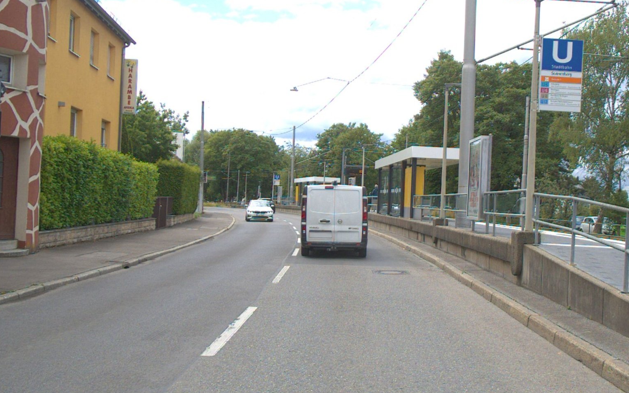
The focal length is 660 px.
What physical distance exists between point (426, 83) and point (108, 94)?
37.5m

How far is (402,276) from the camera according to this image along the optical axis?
45.0 ft

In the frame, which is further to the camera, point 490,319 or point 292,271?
point 292,271

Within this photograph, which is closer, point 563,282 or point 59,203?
point 563,282

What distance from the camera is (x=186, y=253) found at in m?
19.1

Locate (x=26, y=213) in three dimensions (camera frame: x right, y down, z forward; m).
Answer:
(-6.38, 0.36, 15.01)

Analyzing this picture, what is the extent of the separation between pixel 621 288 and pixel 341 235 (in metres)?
10.4

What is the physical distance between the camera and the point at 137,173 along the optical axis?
2419cm

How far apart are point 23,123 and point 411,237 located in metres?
15.2

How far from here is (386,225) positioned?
3253cm

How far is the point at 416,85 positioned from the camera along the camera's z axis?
65.3m

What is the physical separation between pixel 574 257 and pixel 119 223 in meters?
16.9

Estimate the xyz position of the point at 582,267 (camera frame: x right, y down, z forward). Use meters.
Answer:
(3.61, 0.92, 8.77)

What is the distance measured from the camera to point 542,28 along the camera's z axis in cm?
1123

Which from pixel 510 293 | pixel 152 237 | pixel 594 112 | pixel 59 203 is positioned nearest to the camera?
pixel 510 293

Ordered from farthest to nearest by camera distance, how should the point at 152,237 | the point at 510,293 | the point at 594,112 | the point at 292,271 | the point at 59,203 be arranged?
the point at 594,112
the point at 152,237
the point at 59,203
the point at 292,271
the point at 510,293

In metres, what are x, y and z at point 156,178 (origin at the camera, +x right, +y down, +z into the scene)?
(-6.43, -0.71, 27.20)

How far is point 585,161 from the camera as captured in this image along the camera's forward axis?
1532 inches

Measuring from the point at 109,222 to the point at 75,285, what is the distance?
10.6 m

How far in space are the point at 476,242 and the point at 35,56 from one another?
10.5 meters

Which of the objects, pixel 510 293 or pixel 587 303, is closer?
pixel 587 303

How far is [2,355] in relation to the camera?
6390 mm

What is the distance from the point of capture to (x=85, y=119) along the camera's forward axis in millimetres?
26496
